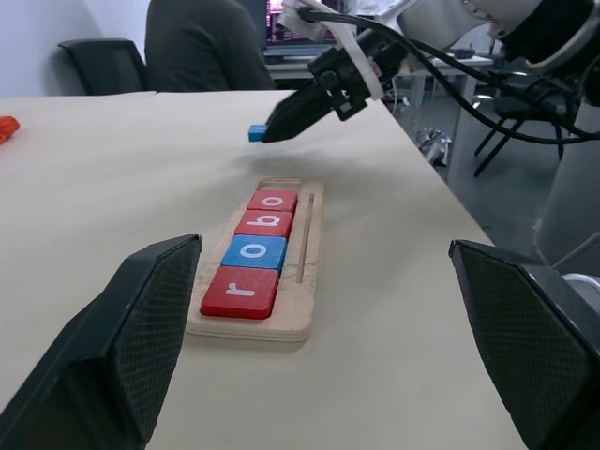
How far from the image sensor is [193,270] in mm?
100

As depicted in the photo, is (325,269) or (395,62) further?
(395,62)

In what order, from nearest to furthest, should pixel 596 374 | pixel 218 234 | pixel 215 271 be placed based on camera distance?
pixel 596 374, pixel 215 271, pixel 218 234

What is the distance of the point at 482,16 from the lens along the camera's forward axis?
0.890 ft

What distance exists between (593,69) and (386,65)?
0.148 metres

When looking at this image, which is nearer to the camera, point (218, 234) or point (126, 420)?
point (126, 420)

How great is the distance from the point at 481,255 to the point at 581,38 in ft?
0.898

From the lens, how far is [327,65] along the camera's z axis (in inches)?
11.38

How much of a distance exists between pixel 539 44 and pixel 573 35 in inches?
0.79

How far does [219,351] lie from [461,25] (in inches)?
11.19

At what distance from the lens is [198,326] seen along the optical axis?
15.6 cm

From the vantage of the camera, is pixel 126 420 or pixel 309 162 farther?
pixel 309 162

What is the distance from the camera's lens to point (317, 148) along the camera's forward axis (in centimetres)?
36.2

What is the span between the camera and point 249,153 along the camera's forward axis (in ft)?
1.164

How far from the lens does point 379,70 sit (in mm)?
284

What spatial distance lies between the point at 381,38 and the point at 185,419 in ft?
0.902

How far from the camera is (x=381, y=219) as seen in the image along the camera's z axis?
24.8 centimetres

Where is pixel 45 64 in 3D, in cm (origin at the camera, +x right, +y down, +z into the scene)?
(-61.1, -39.6, 88.0)

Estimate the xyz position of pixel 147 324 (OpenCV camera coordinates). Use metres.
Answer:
(-0.027, 0.018, 0.067)

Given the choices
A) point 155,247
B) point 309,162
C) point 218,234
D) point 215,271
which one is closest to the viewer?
point 155,247

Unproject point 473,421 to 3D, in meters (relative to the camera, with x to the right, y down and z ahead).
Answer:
(0.053, 0.059, 0.112)

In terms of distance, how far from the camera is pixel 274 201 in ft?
0.818

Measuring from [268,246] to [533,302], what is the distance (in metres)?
0.143
